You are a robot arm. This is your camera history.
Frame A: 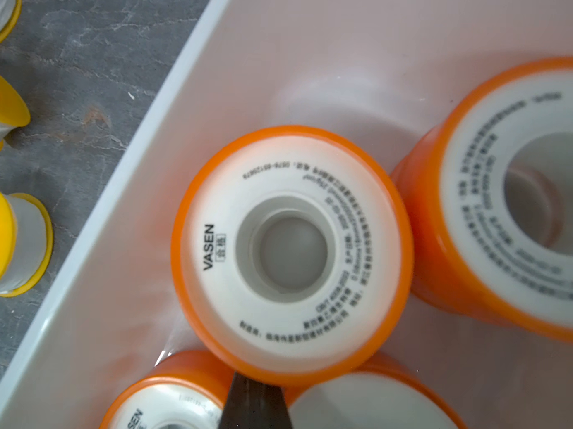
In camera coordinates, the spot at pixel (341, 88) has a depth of 13.8 centimeters.
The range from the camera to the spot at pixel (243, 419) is 6.6 centimeters.
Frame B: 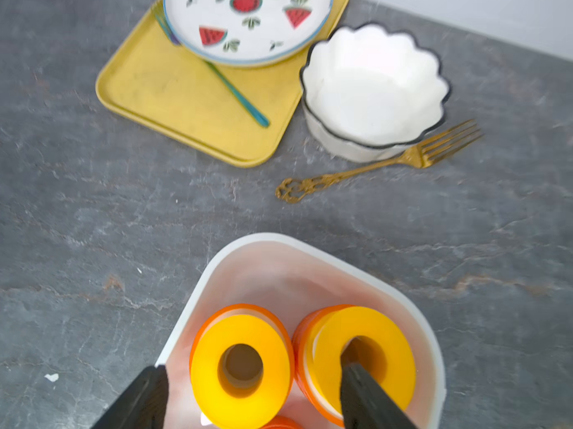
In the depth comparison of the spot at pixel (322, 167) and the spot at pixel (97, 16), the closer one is the spot at pixel (322, 167).
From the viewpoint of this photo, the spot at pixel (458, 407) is 23.2 centimeters away.
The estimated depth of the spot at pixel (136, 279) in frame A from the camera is 9.6 centimeters.
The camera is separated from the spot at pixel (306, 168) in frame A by 8.9 centimeters.
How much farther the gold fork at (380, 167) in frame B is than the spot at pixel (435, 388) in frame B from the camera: 12.2 centimeters.
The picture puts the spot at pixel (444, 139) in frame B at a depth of 31.4 centimeters.
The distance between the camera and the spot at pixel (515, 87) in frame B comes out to 34.7 centimeters.
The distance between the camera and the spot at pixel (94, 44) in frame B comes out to 33.0 centimeters.
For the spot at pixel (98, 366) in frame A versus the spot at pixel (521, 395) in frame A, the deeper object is the spot at pixel (521, 395) in frame A.
